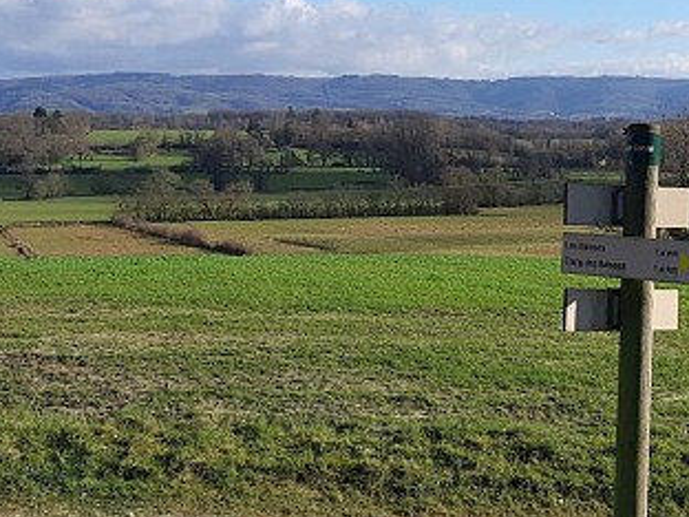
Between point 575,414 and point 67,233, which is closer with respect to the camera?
point 575,414

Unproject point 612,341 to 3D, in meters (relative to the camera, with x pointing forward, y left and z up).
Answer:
(20.51, -5.17, -1.61)

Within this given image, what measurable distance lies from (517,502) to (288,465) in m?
2.59

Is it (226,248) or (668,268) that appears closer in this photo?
(668,268)

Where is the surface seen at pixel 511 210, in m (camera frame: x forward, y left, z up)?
(73.53, -11.48, 3.26)

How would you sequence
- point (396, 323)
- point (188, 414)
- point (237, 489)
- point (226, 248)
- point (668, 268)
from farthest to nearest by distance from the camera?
1. point (226, 248)
2. point (396, 323)
3. point (188, 414)
4. point (237, 489)
5. point (668, 268)

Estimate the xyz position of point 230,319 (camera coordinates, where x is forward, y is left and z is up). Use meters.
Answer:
(23.42, 2.37, -1.27)

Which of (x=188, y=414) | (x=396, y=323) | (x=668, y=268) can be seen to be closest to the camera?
(x=668, y=268)

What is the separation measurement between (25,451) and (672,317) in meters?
9.71

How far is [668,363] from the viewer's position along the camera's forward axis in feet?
60.9

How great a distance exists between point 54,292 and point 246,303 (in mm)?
4960

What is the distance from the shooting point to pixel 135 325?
22.5 m

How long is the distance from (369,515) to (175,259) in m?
23.6

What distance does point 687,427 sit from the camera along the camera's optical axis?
14367 millimetres

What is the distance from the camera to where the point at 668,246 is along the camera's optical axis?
13.1ft

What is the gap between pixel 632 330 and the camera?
4155mm

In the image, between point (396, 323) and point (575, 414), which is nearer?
point (575, 414)

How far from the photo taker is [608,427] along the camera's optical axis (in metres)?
14.1

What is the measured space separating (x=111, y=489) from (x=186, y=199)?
208ft

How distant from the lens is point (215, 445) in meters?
12.7

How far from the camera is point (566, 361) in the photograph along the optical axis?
18.7 m

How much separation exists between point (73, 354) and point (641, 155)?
16308 mm

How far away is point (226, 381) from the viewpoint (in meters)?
17.2
